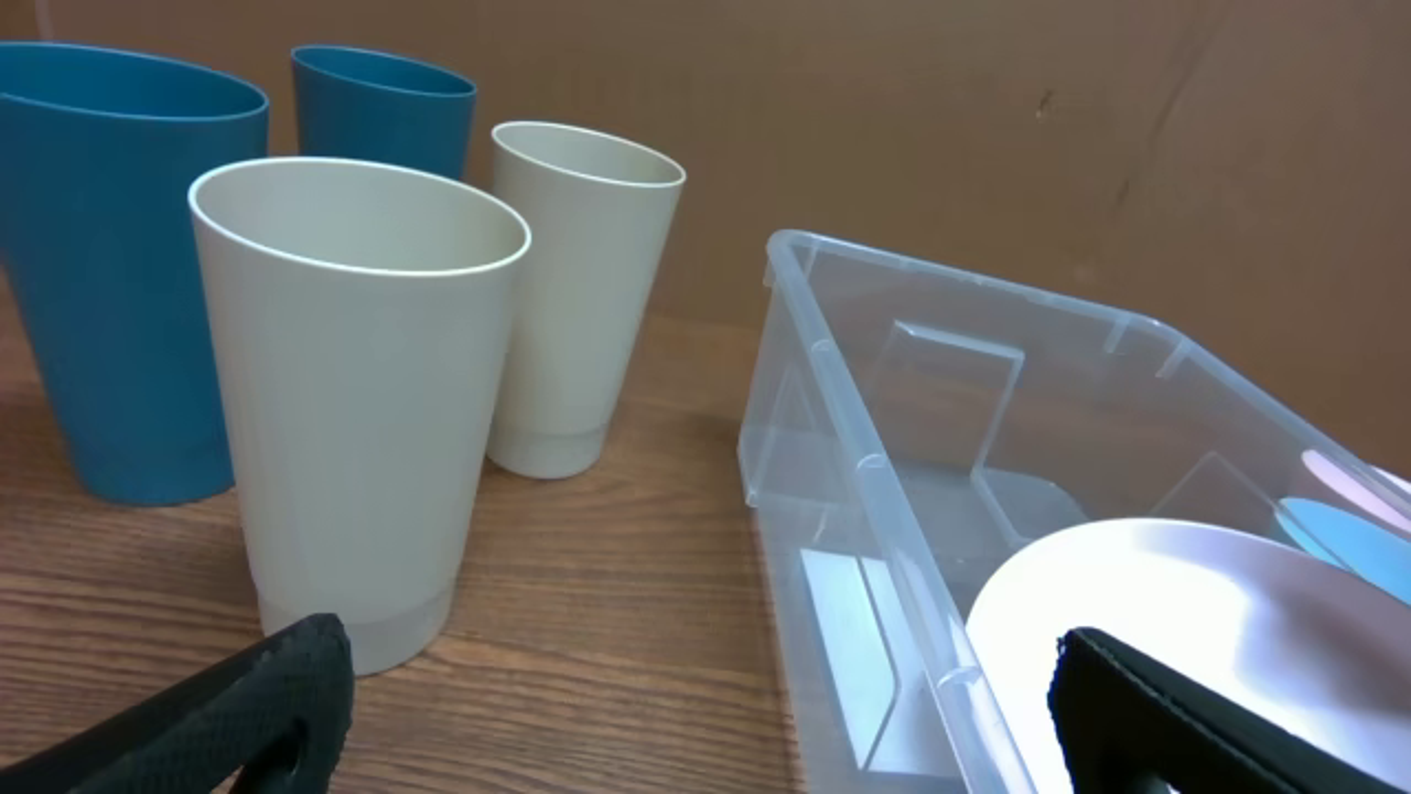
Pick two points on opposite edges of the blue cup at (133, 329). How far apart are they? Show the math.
True size ≈ 18.0 cm
Endpoints: (133, 54), (133, 503)
Size in the image = 503 − 54 = 449 px
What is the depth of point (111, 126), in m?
0.221
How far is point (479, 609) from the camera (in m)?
0.301
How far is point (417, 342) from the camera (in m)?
0.193
